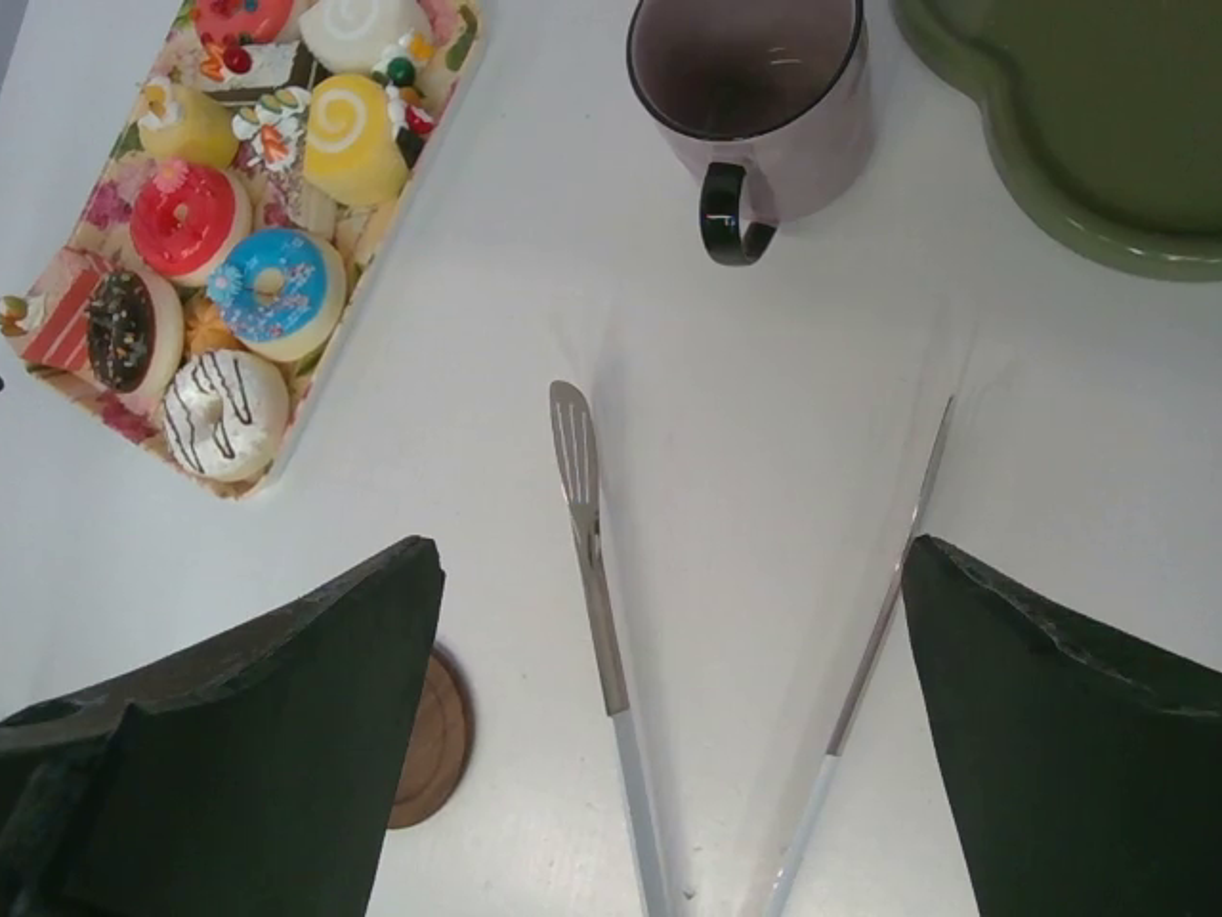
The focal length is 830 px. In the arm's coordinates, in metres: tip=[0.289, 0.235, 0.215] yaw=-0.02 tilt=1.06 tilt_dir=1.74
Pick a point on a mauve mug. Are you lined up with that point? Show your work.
Mauve mug: pixel (762, 86)
Spot straight below the gripper: (827, 563)
Gap right in the picture: about -0.021 m
Gap up in the picture: about 0.209 m
Picture right, in the arm's axes = (cos(yaw), sin(yaw)) = (cos(-0.02), sin(-0.02)) = (1.000, -0.020)
Picture up, in the arm's axes = (-sin(yaw), cos(yaw)) = (0.020, 1.000)
Move = gap right * picture right + gap up * picture up = -0.021 * (1.000, -0.020) + 0.209 * (0.020, 1.000) = (-0.017, 0.209) m
Goal = tip + move = (0.289, 0.235) + (-0.017, 0.209) = (0.272, 0.444) m
Distance to move = sqrt((-0.017)^2 + 0.209^2) = 0.210 m
Lined up (within 0.02 m)? 0.210 >= 0.02, so no
